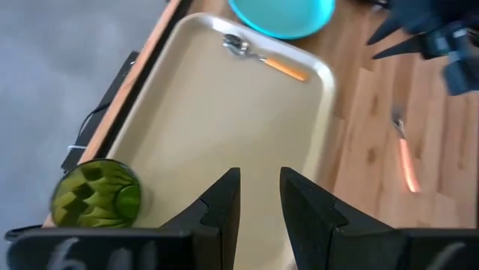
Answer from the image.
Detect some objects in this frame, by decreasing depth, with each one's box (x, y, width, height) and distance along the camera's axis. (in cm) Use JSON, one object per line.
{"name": "spoon with orange handle", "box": [393, 112, 28, 81], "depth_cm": 50.7}
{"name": "spoon with orange handle", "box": [223, 34, 85, 48], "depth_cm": 49.7}
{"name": "beige tray", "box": [108, 14, 227, 256], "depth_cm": 46.7}
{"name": "green glass cup", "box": [50, 159, 91, 69], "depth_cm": 26.1}

